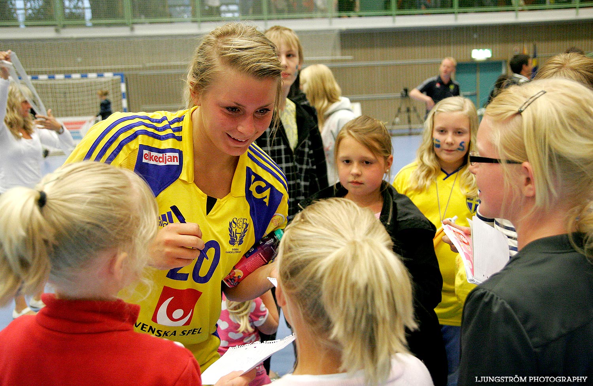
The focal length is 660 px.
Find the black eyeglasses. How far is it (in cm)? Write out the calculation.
Pixel: (488, 159)
Edge pixels: (469, 157), (522, 162)
Span in the image = √((522 - 469)² + (162 - 157)²) = 53 px
Real span ≈ 11.3 cm
Distance = focal length · real span / span in the image = 660 · 11.3 / 53 = 140.7 cm
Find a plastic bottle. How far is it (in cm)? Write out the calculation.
Pixel: (255, 258)
Edge pixels: (226, 285), (283, 232)
Span in the image = √((283 - 226)² + (285 - 232)²) = 78 px
Real span ≈ 20.2 cm
Distance = focal length · real span / span in the image = 660 · 20.2 / 78 = 170.9 cm
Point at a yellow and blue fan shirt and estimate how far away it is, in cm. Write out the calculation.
Pixel: (186, 202)
Edge pixels: (161, 111), (218, 357)
Span in the image = √((218 - 161)² + (357 - 111)²) = 253 px
Real span ≈ 62.6 cm
Distance = focal length · real span / span in the image = 660 · 62.6 / 253 = 163.3 cm
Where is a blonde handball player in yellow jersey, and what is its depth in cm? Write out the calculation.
Pixel: (204, 184)
Edge pixels: (202, 369), (226, 25)
Span in the image = √((226 - 202)² + (369 - 25)²) = 345 px
Real span ≈ 85.3 cm
Distance = focal length · real span / span in the image = 660 · 85.3 / 345 = 163.2 cm
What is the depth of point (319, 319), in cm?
123.0
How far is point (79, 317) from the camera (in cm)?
121.8
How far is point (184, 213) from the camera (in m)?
1.62
